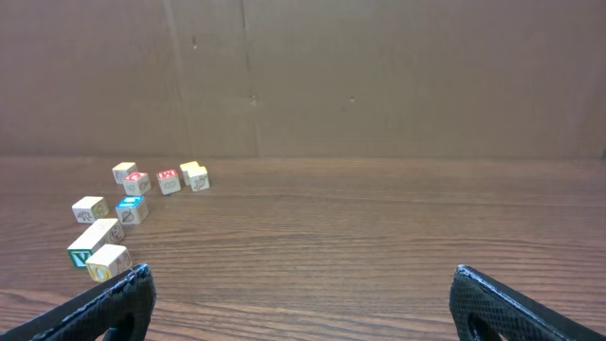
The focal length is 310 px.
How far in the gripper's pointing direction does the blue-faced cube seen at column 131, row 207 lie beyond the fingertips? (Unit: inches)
11.6
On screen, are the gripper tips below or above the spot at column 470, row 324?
above
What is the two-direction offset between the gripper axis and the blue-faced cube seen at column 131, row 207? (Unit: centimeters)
left by 24.1 and down by 15.7
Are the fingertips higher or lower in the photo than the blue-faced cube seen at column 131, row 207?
lower
